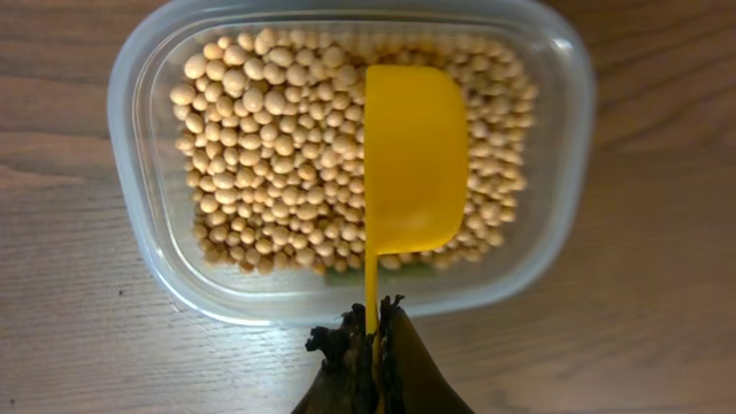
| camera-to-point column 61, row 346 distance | 8 inches |
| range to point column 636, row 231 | 10 inches |
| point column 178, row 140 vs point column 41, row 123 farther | Point column 41, row 123 |
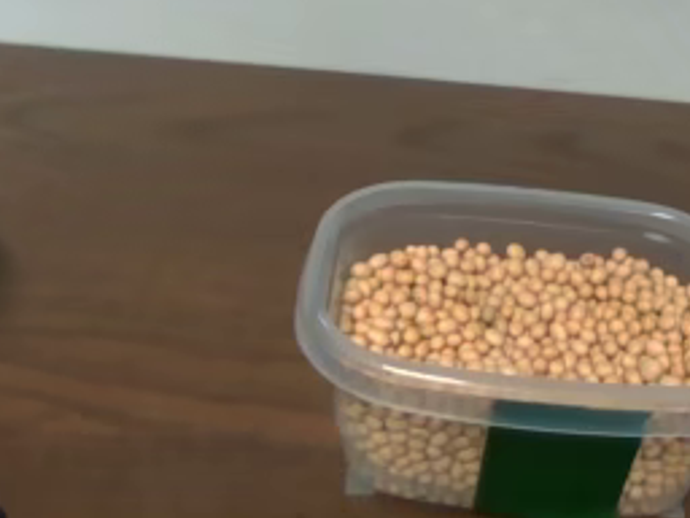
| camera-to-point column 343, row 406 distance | 11 inches |
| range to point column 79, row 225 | 17 inches |
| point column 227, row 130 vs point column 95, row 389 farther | Point column 227, row 130 |
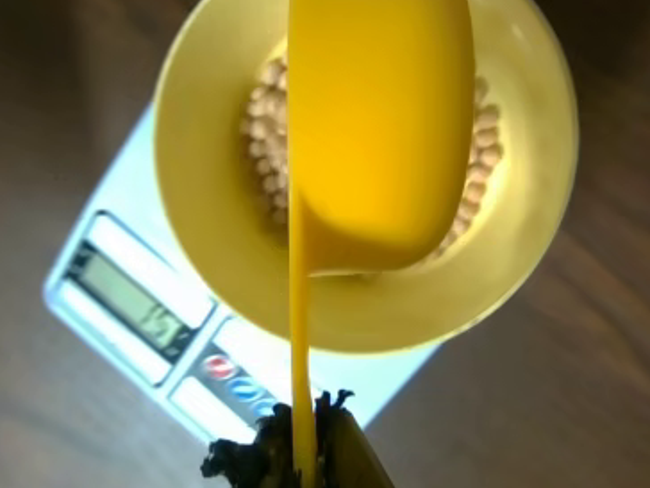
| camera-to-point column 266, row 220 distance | 8 inches |
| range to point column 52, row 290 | 10 inches |
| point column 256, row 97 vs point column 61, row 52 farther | Point column 61, row 52 |
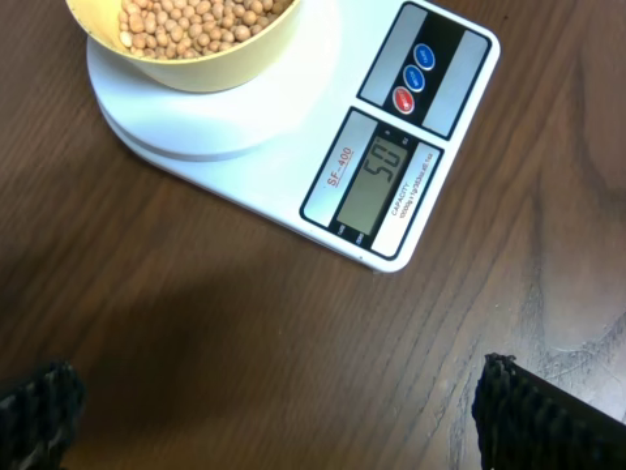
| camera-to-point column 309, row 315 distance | 9 inches |
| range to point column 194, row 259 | 9 inches |
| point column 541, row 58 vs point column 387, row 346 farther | Point column 541, row 58 |
